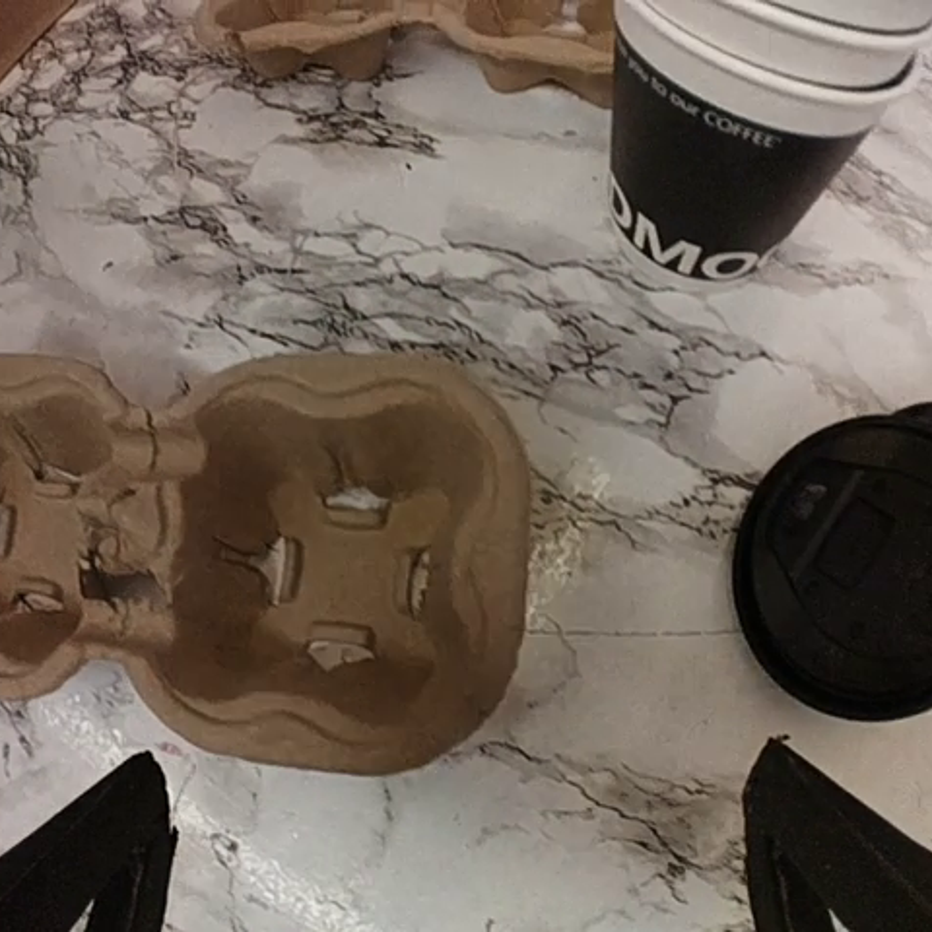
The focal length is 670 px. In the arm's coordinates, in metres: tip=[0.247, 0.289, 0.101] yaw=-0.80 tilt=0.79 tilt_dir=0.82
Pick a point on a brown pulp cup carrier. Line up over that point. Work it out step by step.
Brown pulp cup carrier: at (305, 620)
Going straight down, the gripper lands at: (473, 746)
Gap right in the picture ~ -0.050 m
Gap up in the picture ~ 0.037 m
Picture right, in the arm's axes = (cos(yaw), sin(yaw)) = (cos(-0.80), sin(-0.80)) = (0.697, -0.717)
Picture up, in the arm's axes = (-sin(yaw), cos(yaw)) = (0.717, 0.697)
Move = gap right * picture right + gap up * picture up = -0.050 * (0.697, -0.717) + 0.037 * (0.717, 0.697) = (-0.008, 0.062) m
New position = tip + move = (0.247, 0.289) + (-0.008, 0.062) = (0.239, 0.351) m
Distance to move = sqrt((-0.008)**2 + 0.062**2) = 0.063 m
Lined up already (within 0.02 m)? 0.063 >= 0.02, so no
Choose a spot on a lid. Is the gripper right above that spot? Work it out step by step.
Lid: at (876, 544)
Going straight down, the gripper lands at: (473, 746)
Gap right in the picture ~ 0.110 m
Gap up in the picture ~ 0.046 m
Picture right, in the arm's axes = (cos(yaw), sin(yaw)) = (cos(-0.80), sin(-0.80)) = (0.697, -0.717)
Picture up, in the arm's axes = (-sin(yaw), cos(yaw)) = (0.717, 0.697)
Move = gap right * picture right + gap up * picture up = 0.110 * (0.697, -0.717) + 0.046 * (0.717, 0.697) = (0.110, -0.047) m
New position = tip + move = (0.247, 0.289) + (0.110, -0.047) = (0.357, 0.242) m
Distance to move = sqrt(0.110**2 + (-0.047)**2) = 0.120 m
Lined up (within 0.02 m)? 0.120 >= 0.02, so no
